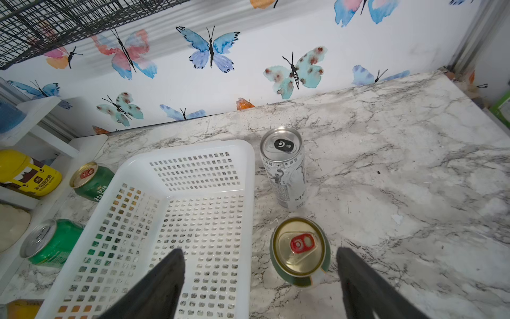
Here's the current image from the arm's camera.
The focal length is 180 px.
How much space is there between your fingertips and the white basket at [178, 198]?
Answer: 337 millimetres in a straight line.
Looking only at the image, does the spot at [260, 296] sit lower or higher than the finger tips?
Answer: In the image, the spot at [260, 296] appears lower than the finger tips.
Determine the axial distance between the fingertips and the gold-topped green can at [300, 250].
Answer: 61 millimetres ahead.
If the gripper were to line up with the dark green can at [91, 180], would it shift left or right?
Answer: Should be left.
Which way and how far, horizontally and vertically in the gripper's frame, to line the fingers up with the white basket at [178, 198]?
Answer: It's 172 millimetres left and 156 millimetres down.
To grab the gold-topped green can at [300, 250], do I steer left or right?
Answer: Right, I think.
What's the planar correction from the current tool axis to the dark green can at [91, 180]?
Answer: Move 300 millimetres left and 88 millimetres down.
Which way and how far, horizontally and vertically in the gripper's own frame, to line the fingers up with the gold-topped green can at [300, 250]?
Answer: Shift 43 millimetres right and 71 millimetres down.
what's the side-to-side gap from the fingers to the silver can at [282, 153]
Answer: 30 millimetres right.
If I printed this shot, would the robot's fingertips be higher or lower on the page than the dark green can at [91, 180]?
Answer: In the shot, the robot's fingertips appear lower than the dark green can at [91, 180].
